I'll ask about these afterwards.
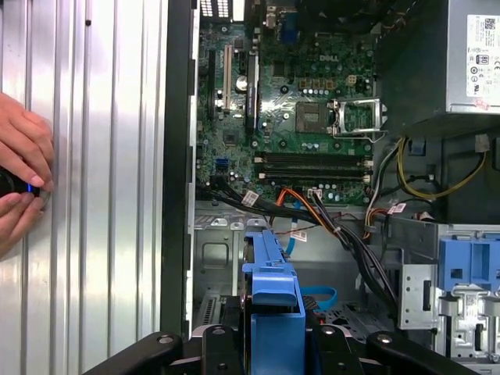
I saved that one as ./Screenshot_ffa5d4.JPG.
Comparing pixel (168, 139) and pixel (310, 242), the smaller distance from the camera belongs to pixel (168, 139).
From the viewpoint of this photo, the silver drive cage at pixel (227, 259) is 17 inches away.
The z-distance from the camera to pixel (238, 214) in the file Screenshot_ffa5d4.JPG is 17 inches.
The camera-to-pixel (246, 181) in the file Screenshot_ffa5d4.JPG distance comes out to 17 inches.
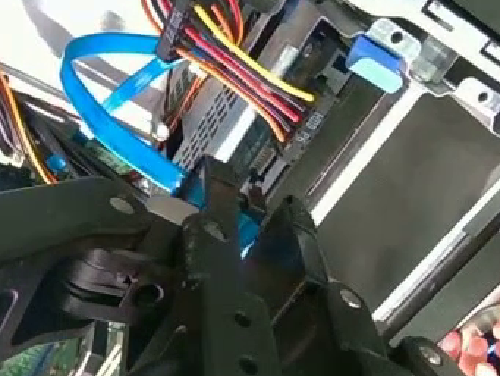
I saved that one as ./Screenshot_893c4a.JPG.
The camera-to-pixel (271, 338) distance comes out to 4 inches.
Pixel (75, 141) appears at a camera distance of 11 inches.
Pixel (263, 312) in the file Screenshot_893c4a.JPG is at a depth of 4 inches.
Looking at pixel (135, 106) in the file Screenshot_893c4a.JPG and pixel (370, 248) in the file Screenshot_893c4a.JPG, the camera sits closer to pixel (370, 248) in the file Screenshot_893c4a.JPG.
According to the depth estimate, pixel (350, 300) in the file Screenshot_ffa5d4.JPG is 18 inches from the camera.
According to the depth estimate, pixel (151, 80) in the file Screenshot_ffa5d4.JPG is 17 inches from the camera.
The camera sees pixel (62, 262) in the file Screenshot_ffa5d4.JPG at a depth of 17 inches.
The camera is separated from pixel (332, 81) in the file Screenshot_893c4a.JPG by 7 inches.
